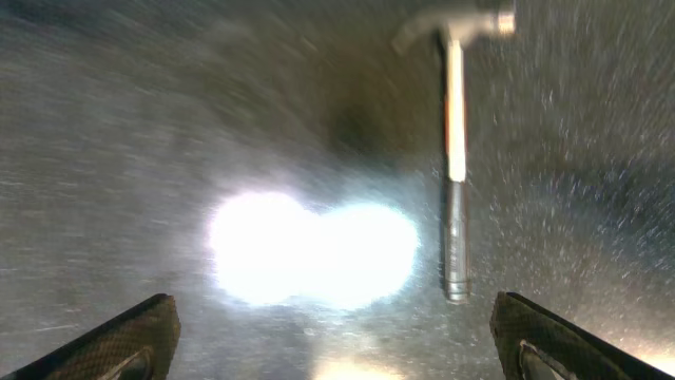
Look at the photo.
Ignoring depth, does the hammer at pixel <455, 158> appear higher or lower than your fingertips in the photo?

In the photo, the hammer at pixel <455, 158> appears higher than the fingertips.

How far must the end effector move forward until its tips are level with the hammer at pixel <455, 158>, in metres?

That'd be 0.138 m.

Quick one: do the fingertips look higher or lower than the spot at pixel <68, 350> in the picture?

In the picture, the fingertips appear higher than the spot at pixel <68, 350>.

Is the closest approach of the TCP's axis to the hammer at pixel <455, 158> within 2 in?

No

